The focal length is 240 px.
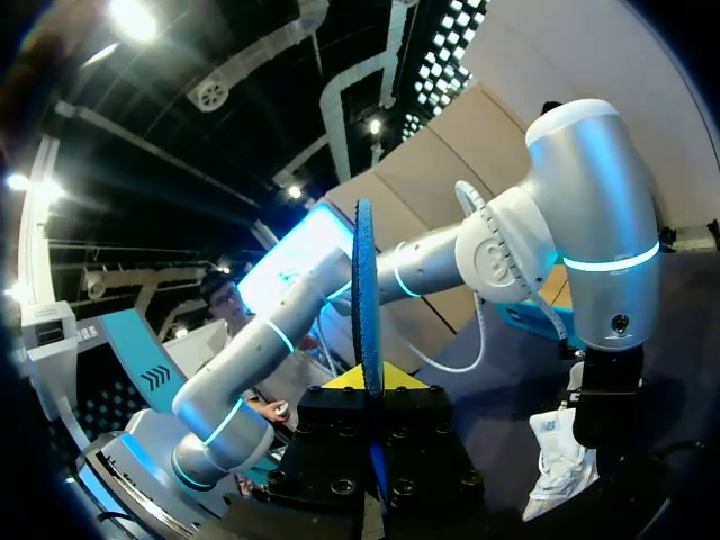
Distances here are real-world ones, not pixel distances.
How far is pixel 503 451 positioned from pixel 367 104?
6.198 meters

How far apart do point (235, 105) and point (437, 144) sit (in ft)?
11.309

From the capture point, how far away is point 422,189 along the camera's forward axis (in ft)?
7.403

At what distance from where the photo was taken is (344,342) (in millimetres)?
2271

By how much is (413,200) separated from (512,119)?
1514mm

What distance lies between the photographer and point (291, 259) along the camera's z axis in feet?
5.845

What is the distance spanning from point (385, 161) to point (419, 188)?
0.447m

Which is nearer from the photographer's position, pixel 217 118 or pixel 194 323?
pixel 217 118

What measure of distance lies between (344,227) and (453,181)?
1.265m

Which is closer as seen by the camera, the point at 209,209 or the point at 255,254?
the point at 209,209

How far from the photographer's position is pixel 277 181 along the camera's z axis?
5387 mm

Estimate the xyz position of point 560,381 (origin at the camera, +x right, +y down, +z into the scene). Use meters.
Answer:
(0.415, 0.237, 0.373)

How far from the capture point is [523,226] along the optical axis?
15.2 centimetres

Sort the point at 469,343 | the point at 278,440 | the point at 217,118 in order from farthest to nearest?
the point at 217,118 → the point at 278,440 → the point at 469,343

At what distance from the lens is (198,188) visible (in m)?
3.615

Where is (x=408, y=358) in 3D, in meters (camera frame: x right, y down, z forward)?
(0.294, 0.731, 2.024)

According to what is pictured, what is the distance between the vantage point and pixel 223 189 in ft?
13.864

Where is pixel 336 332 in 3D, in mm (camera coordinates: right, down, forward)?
(-384, 546, 2261)

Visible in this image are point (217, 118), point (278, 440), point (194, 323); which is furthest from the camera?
point (194, 323)

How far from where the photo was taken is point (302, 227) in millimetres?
1793

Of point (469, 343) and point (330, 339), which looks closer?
point (469, 343)

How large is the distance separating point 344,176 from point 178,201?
175.78 inches

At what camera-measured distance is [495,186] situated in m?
2.173
